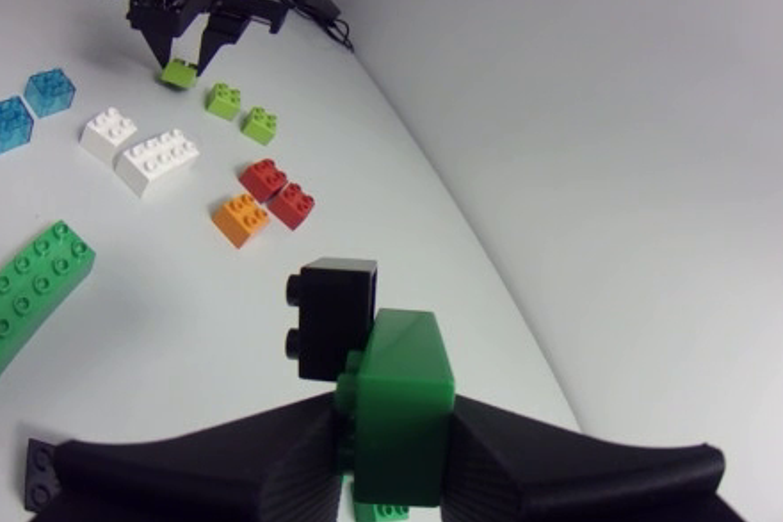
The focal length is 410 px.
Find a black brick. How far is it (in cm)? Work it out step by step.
Pixel: (331, 316)
Endpoints: (299, 320), (372, 320)
Apparent size = 372 - 299 = 73 px
True size ≈ 2.0 cm
Depth = focal length × true size / apparent size = 410 × 2.0 / 73 = 11.2 cm
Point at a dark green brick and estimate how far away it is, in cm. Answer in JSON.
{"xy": [410, 392], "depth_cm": 7.5}
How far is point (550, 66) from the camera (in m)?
0.66
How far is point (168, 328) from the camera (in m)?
0.21
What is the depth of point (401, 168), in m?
0.66
